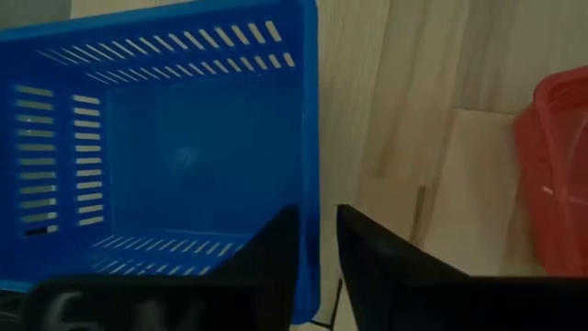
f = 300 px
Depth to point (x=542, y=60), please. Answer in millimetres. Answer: ~167 mm
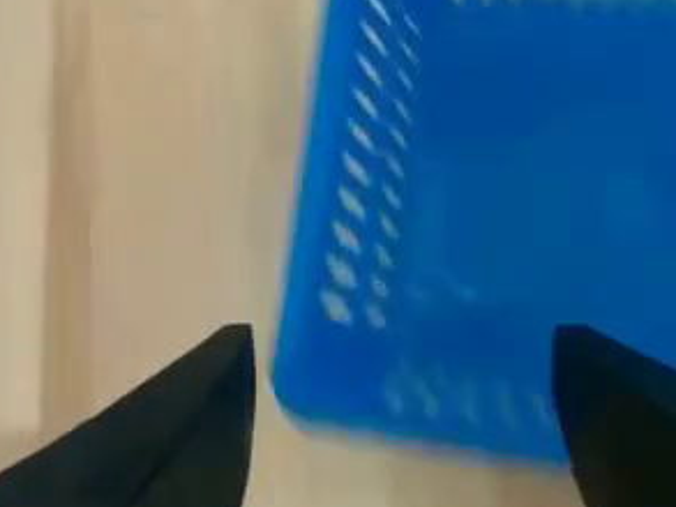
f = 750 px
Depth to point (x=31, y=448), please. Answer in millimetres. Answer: ~201 mm
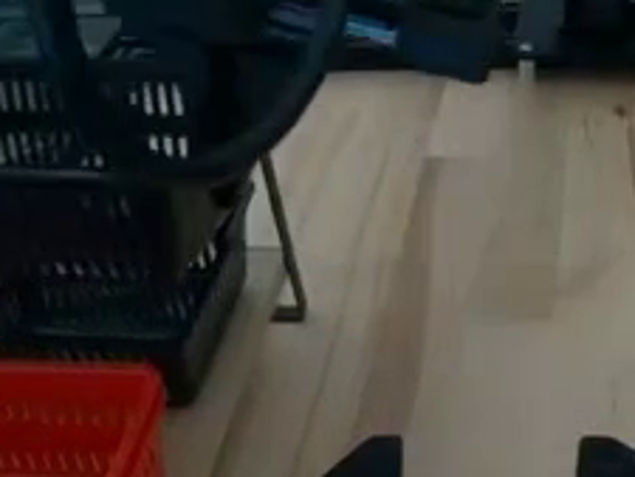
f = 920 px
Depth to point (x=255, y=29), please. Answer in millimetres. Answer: ~293 mm
